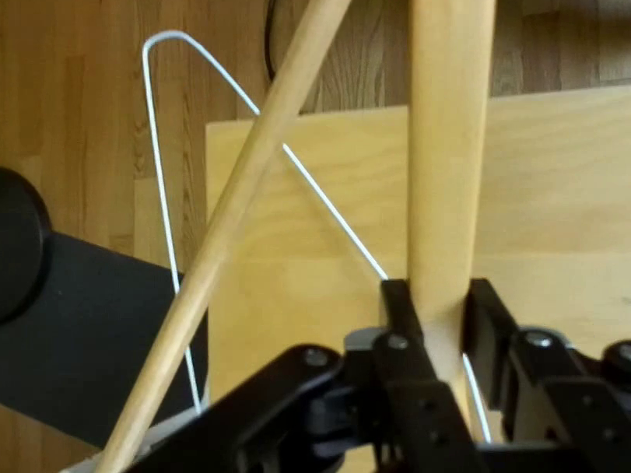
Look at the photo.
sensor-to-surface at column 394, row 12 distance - 40.4 inches
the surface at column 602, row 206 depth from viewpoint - 8.1 inches
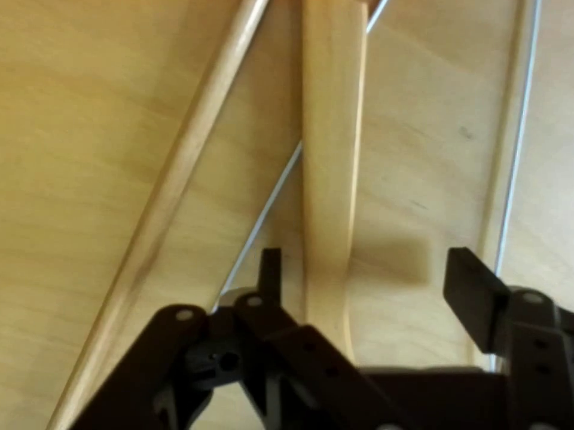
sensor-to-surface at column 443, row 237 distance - 6.5 inches
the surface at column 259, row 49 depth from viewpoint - 5.7 inches
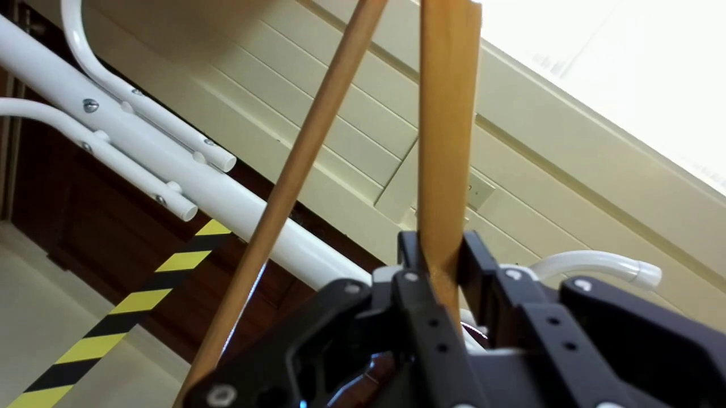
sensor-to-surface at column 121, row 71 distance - 45.3 inches
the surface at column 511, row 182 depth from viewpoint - 37.3 inches
